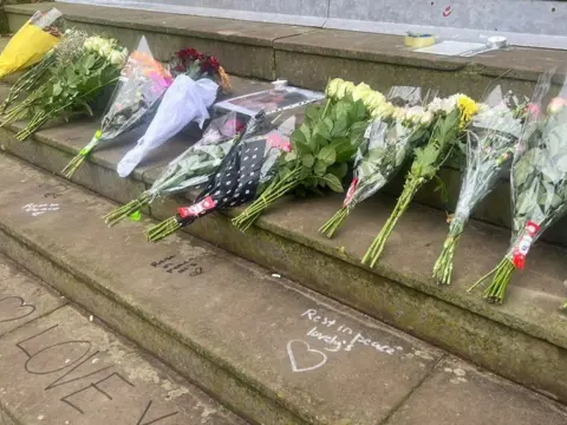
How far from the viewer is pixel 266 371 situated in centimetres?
211

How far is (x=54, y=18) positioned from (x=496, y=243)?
3.96m

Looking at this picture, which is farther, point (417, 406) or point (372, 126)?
point (372, 126)

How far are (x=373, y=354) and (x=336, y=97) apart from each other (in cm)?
126

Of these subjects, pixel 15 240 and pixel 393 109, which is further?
pixel 15 240

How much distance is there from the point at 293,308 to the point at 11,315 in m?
1.41

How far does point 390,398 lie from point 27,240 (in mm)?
2130

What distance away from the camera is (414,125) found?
2487mm

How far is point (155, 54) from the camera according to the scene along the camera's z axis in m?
4.69

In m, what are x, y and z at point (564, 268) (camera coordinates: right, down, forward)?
(1.04, 0.21, 2.17)

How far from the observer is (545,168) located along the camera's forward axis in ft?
6.87

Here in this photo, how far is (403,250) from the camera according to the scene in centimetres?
233

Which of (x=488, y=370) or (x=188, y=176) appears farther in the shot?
(x=188, y=176)

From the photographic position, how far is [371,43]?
360 cm

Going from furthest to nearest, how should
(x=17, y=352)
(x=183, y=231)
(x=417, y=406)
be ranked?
(x=183, y=231), (x=17, y=352), (x=417, y=406)

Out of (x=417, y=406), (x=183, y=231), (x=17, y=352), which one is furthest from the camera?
(x=183, y=231)

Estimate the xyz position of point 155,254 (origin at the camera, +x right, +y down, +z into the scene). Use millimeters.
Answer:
(-630, 206, 2920)

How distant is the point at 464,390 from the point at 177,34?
3406mm

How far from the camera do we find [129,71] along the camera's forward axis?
3592 mm

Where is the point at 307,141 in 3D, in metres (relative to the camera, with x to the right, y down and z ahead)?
(0.11, -0.32, 2.63)

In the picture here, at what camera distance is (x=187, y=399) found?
7.69 ft

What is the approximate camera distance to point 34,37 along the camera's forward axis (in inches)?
177

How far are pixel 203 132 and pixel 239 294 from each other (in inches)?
48.8
